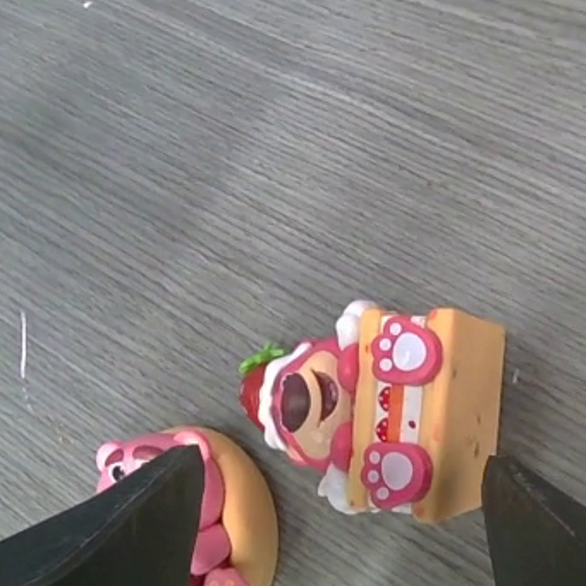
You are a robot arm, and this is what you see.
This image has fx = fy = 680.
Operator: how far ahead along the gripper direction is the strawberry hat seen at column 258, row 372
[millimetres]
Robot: 43 mm
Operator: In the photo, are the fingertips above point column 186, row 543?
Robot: Yes
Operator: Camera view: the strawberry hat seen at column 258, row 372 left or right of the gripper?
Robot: Left
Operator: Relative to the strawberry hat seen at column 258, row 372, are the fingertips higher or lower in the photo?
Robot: Lower
